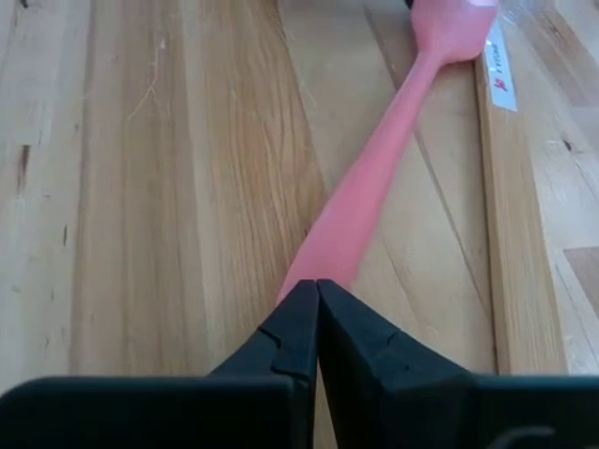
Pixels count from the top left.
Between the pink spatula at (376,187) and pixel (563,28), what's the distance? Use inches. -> Roughly 7.3 inches.
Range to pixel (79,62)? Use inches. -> Roughly 5.5 inches.
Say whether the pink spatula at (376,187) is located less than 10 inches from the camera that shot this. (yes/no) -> Yes.
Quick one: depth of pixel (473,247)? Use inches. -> Roughly 5.6 inches.
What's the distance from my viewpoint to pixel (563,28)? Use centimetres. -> Roughly 23.5 centimetres.
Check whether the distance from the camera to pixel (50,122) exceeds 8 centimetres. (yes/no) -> Yes.
